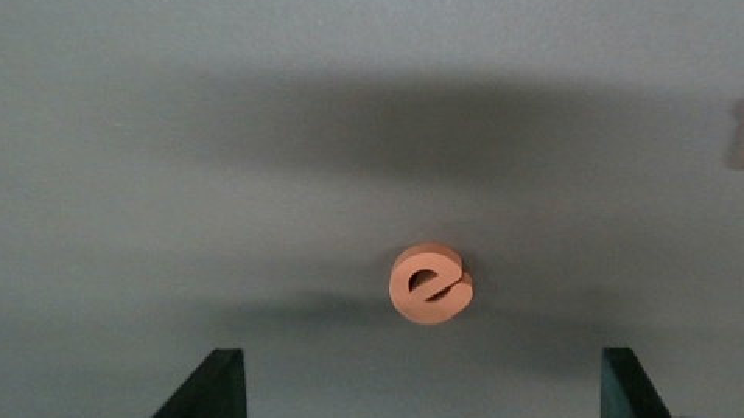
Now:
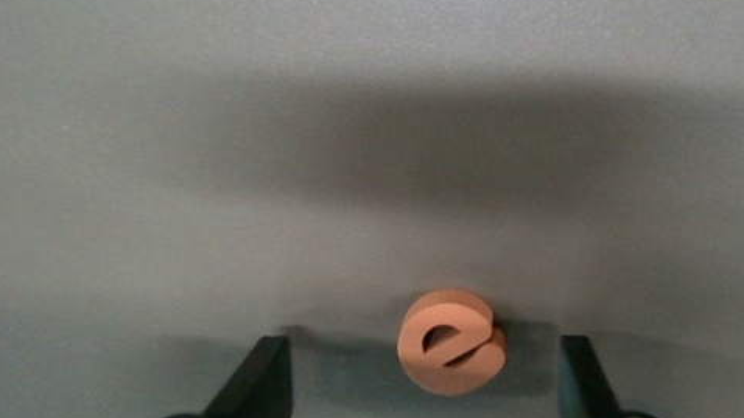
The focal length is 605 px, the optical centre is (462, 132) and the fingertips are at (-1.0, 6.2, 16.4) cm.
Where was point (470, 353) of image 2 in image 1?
[446, 290]
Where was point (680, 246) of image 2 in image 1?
[604, 205]
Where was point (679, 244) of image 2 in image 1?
[603, 204]
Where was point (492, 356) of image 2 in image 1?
[463, 292]
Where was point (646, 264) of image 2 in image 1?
[579, 220]
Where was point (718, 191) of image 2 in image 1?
[630, 162]
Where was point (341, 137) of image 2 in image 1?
[339, 126]
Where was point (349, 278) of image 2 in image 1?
[347, 237]
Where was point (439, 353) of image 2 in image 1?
[422, 291]
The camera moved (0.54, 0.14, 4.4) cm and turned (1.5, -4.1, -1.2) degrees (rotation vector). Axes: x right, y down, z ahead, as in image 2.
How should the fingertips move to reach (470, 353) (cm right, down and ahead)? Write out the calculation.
Match in image 1: (446, 290)
Lens distortion: small
Without the rotation = (446, 290) rotated by (-1.5, 4.1, 1.2) degrees = (486, 307)
Parallax in y = 307 - 353 = -46 px
Pixels from centre = 307 - 132 = 175 px
Depth = (focal length * move down - pixels from centre * move ahead) / parallax = (605 * 0.14 - 175 * 4.4) / (-46) = (84.7 - 770) / (-46) = -685.3 / (-46) = 14.9 cm
Right of the camera = (x - centre x) * depth / focal length = (470 - 462) * 14.9 / 605 = 0.2 cm
Down from the camera = (y - centre y) * depth / focal length = (353 - 132) * 14.9 / 605 = 5.4 cm
Offset = (right, down, depth) - fingertips = (0.2, 5.4, 14.9) - (-1.0, 6.2, 16.4) = (1.2, -0.8, -1.5) cm
Would the fingertips close on that exact spot? yes
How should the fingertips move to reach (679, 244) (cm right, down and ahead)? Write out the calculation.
Match in image 1: (603, 204)
Lens distortion: small
Without the rotation = (603, 204) rotated by (-1.5, 4.1, 1.2) degrees = (648, 225)
Parallax in x = 648 - 679 = -31 px
Pixels from centre = 648 - 462 = 186 px
Depth = (focal length * move right - pixels from centre * move ahead) / parallax = (605 * 0.54 - 186 * 4.4) / (-31) = (326.7 - 818.4) / (-31) = -491.7 / (-31) = 15.9 cm
Right of the camera = (x - centre x) * depth / focal length = (679 - 462) * 15.9 / 605 = 5.7 cm
Down from the camera = (y - centre y) * depth / focal length = (244 - 132) * 15.9 / 605 = 2.9 cm
Offset = (right, down, depth) - fingertips = (5.7, 2.9, 15.9) - (-1.0, 6.2, 16.4) = (6.7, -3.3, -0.5) cm
Would the fingertips close on that exact spot? no
